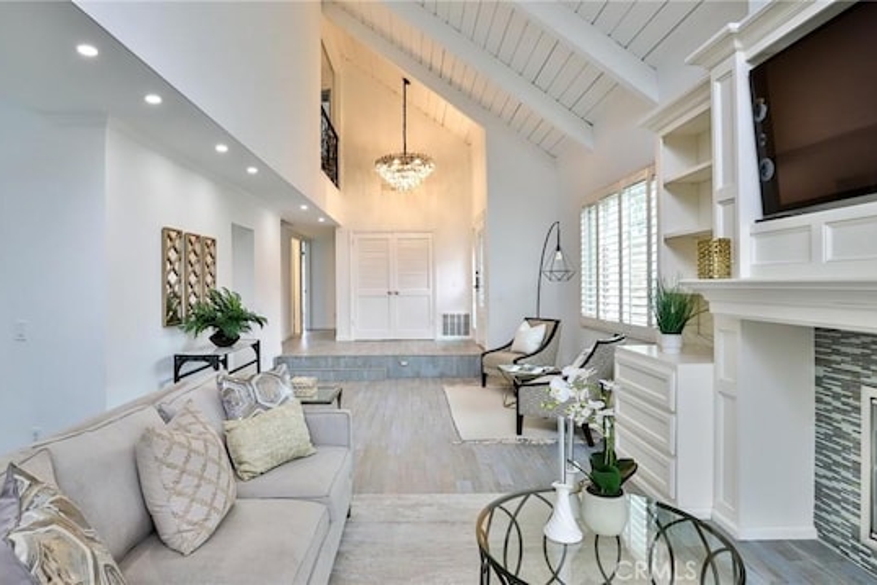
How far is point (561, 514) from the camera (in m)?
1.788
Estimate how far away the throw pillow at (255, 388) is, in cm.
259.0
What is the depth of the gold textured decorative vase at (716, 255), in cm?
279.1
